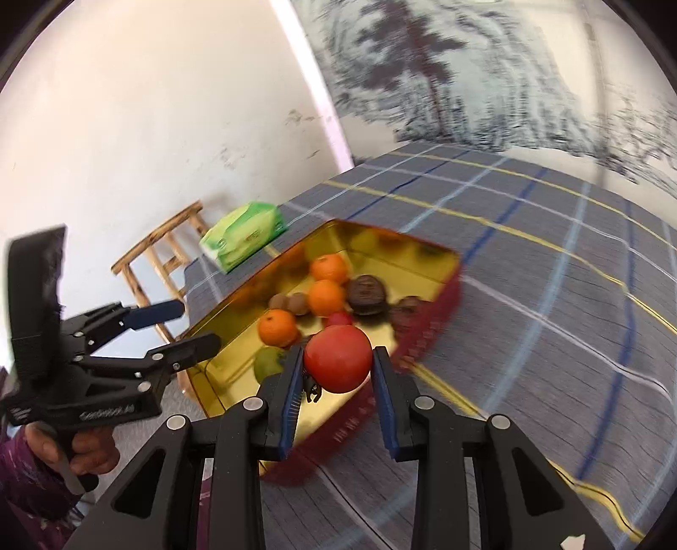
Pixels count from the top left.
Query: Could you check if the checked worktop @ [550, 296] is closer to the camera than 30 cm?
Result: Yes.
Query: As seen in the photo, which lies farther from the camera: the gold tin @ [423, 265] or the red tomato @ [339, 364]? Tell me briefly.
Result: That's the gold tin.
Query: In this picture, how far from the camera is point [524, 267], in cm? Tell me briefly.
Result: It's roughly 23.1 cm from the lens.
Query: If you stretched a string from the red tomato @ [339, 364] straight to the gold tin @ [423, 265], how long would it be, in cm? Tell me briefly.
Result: Roughly 18.1 cm.
